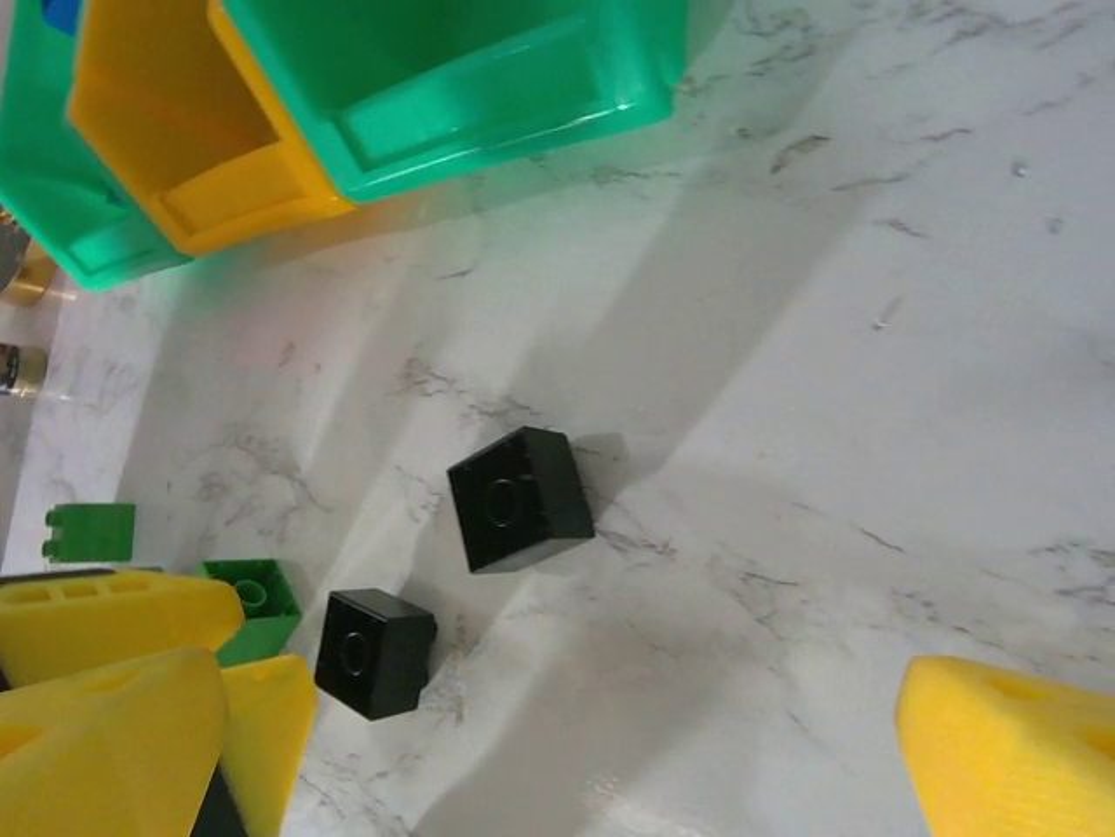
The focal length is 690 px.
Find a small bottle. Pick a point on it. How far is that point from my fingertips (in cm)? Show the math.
Where the fingertips would meet: at (561, 689), depth ≈ 9.3 cm
Small bottle: at (21, 361), depth ≈ 48.3 cm
Forward = object depth - fingertip depth = 48.3 - 9.3 = 39.0 cm
Right of the fingertips ≈ -38.2 cm
Down from the fingertips ≈ -8.0 cm
Total distance = √(forward² + right² + down²) = √(39.0² + (-38.2)² + (-8.0)²) = 55.2 cm
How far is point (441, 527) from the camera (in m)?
0.230
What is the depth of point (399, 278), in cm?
26.0
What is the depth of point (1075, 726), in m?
0.070
